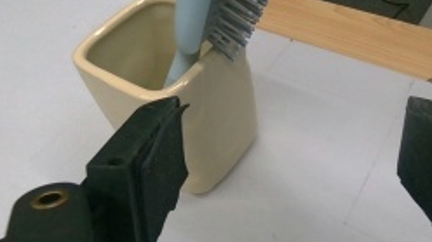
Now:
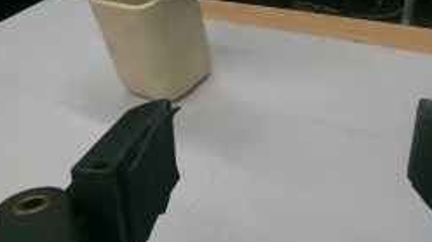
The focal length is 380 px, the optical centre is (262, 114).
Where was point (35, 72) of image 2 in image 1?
[14, 103]
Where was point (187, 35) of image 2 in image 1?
[227, 112]
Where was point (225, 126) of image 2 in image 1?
out of view
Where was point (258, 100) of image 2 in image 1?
[327, 201]
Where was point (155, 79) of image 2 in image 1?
hidden
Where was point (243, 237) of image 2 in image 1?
out of view
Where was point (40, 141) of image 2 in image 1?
out of view
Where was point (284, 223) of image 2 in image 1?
out of view
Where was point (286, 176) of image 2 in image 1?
out of view
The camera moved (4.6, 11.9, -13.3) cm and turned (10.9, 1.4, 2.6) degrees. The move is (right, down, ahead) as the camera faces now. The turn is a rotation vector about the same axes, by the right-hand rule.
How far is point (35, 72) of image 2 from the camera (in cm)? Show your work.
In image 1: (14, 103)
Lens distortion: small
Corrected for the turn = (14, 103) rotated by (-10.9, -1.4, -2.6) degrees = (-2, 188)
Parallax in y = 188 - 72 = 116 px
Pixels from centre = 188 - 114 = 74 px
Depth = (focal length · move down - pixels from centre · move ahead) / parallax = (380 · 11.9 - 74 · (-13.3)) / 116 = (4522 - (-984.2)) / 116 = 5506.2 / 116 = 47.5 cm
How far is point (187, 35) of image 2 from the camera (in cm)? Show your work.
In image 1: (227, 112)
Lens distortion: small
Corrected for the turn = (227, 112) rotated by (-10.9, -1.4, -2.6) degrees = (218, 187)
Parallax in y = 187 - 35 = 152 px
Pixels from centre = 187 - 114 = 73 px
Depth = (focal length · move down - pixels from centre · move ahead) / parallax = (380 · 11.9 - 73 · (-13.3)) / 152 = (4522 - (-970.9)) / 152 = 5492.9 / 152 = 36.1 cm
